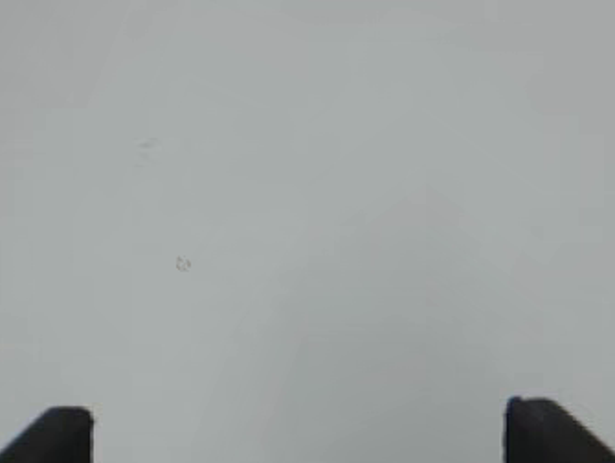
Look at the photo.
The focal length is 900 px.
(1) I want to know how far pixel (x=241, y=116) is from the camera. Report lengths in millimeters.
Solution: It's roughly 476 millimeters from the lens.
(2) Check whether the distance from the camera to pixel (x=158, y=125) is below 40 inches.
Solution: Yes
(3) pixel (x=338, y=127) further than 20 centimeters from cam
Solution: Yes
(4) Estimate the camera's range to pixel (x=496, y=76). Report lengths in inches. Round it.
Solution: The depth is 20 inches.
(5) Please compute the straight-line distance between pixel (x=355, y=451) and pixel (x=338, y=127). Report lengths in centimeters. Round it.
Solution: 18 centimeters
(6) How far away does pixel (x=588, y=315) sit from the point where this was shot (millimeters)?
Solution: 406 millimeters from the camera.
